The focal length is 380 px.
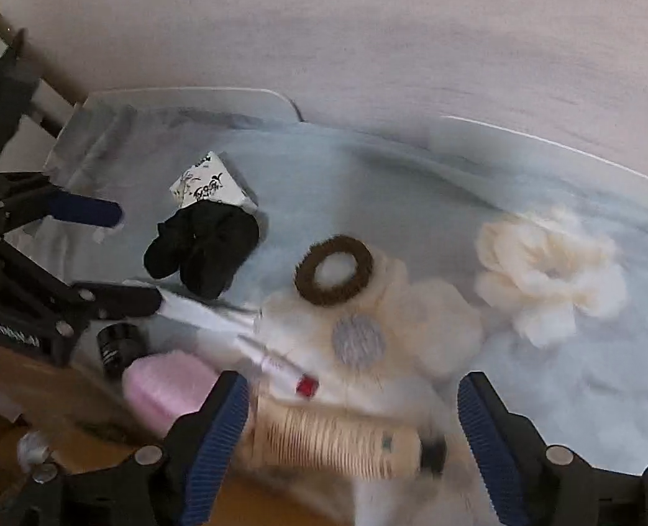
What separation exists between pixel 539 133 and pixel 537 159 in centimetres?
2.0

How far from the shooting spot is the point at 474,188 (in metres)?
0.223

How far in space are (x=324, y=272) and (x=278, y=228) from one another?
0.154 ft

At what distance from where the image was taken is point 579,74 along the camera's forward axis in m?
0.129

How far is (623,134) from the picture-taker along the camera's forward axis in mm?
141

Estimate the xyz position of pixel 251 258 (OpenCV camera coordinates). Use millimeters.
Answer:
(-48, -3, 251)

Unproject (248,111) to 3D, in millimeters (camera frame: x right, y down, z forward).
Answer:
(-60, -119, 280)

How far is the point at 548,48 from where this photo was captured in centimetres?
12.8

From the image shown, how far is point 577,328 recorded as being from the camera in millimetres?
180

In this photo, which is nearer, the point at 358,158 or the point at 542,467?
the point at 542,467

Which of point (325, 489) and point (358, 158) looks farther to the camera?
point (358, 158)

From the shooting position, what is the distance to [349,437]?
0.183 m

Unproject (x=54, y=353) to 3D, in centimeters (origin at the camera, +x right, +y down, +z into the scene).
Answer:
(-11.7, 3.7, 13.0)

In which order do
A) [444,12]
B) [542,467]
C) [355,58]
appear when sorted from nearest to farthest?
[542,467]
[444,12]
[355,58]

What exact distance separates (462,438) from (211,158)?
25.2 centimetres

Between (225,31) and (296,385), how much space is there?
0.226 metres

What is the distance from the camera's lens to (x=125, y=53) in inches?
10.05

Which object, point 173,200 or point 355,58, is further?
point 173,200

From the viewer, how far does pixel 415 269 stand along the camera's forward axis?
21.9cm

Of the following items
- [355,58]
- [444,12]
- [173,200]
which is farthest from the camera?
[173,200]

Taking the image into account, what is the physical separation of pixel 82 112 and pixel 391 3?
0.360 meters

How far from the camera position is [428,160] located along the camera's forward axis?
23.8 centimetres

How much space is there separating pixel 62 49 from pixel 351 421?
41.0 cm
